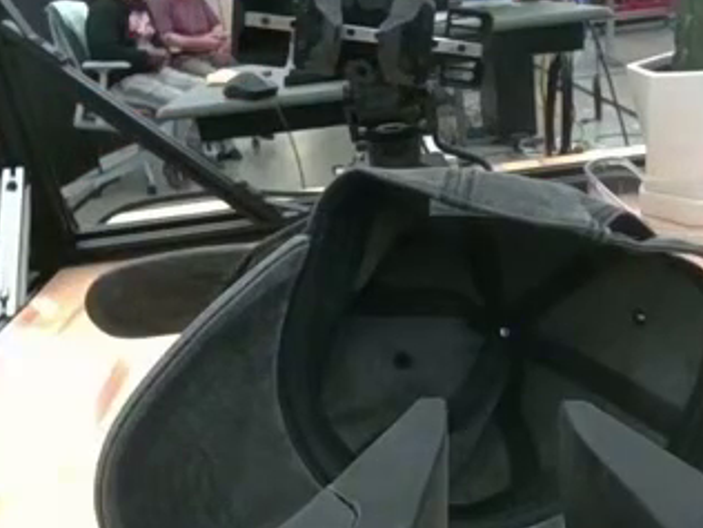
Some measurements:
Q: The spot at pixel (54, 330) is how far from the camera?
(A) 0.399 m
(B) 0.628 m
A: (B) 0.628 m
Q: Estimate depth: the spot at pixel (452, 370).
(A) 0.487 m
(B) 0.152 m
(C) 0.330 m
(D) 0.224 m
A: (C) 0.330 m
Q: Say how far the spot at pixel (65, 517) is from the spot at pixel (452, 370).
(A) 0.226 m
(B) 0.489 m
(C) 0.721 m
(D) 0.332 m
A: (A) 0.226 m
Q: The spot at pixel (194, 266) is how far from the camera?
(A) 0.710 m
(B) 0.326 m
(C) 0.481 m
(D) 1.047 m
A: (C) 0.481 m
